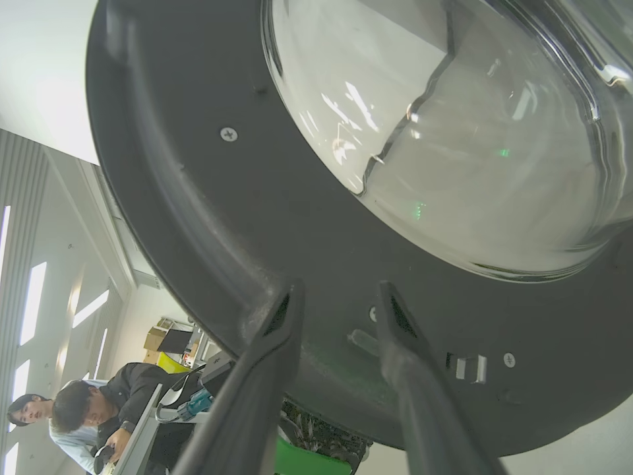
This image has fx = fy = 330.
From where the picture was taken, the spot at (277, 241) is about 4 in away.
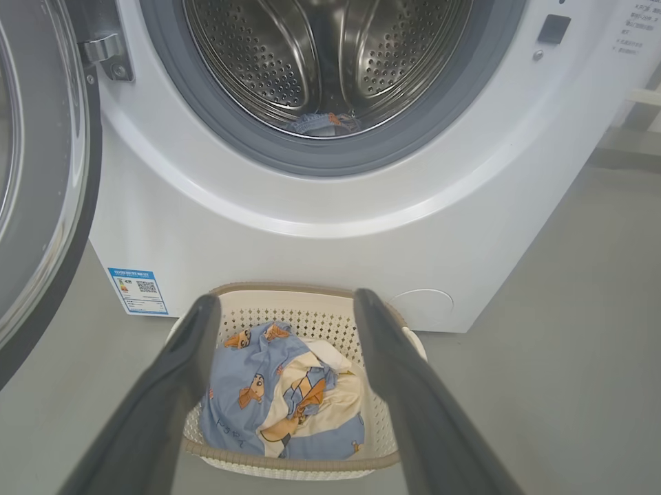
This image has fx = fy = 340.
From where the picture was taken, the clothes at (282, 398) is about 17 in away.
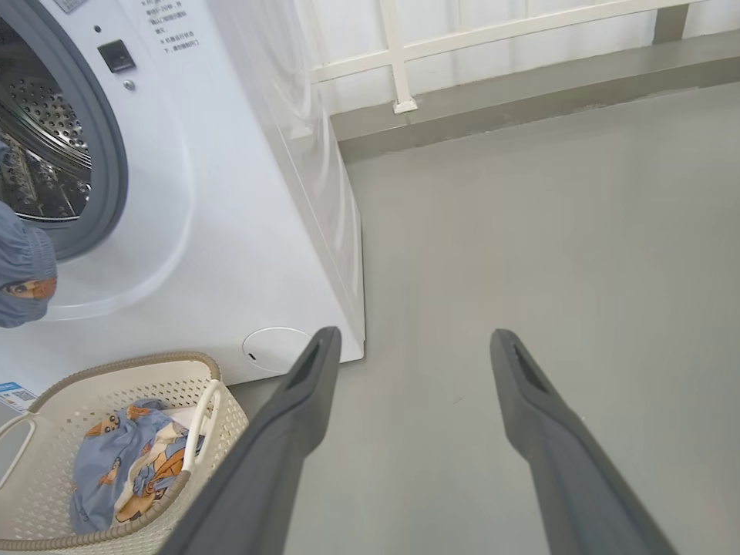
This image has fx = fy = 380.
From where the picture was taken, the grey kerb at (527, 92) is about 41 in away.
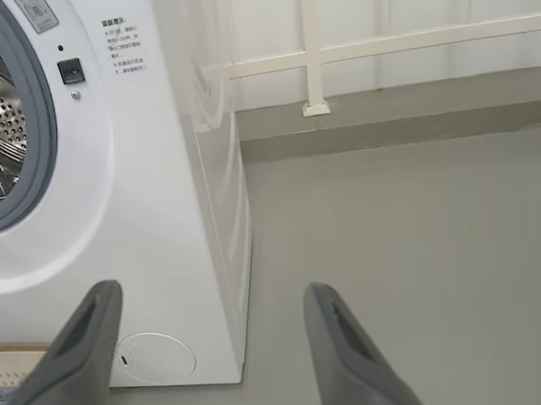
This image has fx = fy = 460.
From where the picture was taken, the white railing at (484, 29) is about 46 in away.
